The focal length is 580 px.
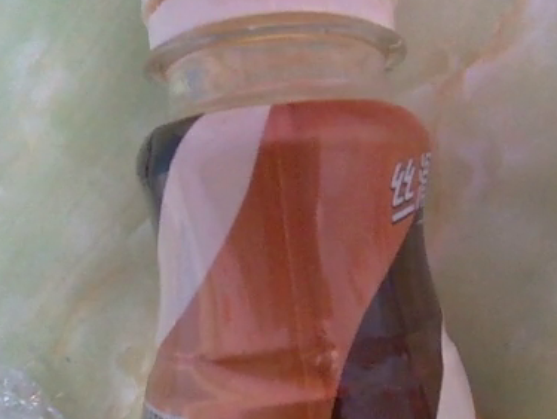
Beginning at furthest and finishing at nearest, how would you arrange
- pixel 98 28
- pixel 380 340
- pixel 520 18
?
pixel 98 28, pixel 520 18, pixel 380 340

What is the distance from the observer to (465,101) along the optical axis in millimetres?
89

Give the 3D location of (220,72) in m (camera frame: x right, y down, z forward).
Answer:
(-0.006, -0.015, 0.063)

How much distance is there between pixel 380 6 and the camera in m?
0.069

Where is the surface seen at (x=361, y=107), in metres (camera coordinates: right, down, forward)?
(0.009, -0.011, 0.061)

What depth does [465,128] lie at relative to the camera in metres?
0.089

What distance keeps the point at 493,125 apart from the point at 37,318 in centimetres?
9.8

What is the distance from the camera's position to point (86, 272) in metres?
0.118

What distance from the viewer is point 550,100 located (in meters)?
0.084

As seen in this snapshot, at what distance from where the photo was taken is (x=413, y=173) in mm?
64

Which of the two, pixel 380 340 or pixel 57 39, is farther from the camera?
pixel 57 39

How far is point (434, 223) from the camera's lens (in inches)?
3.65

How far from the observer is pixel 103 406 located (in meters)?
0.121

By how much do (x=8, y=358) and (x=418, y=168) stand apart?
10.5 cm

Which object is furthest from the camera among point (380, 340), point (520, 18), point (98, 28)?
point (98, 28)

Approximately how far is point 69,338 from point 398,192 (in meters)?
0.088

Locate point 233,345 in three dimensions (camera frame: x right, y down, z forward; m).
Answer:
(-0.004, 0.013, 0.056)

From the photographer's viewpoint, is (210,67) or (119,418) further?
(119,418)

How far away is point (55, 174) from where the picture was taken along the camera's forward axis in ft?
0.387

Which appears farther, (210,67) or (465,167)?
(465,167)

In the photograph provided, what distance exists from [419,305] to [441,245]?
0.034 m

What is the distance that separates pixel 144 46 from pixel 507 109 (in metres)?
0.064
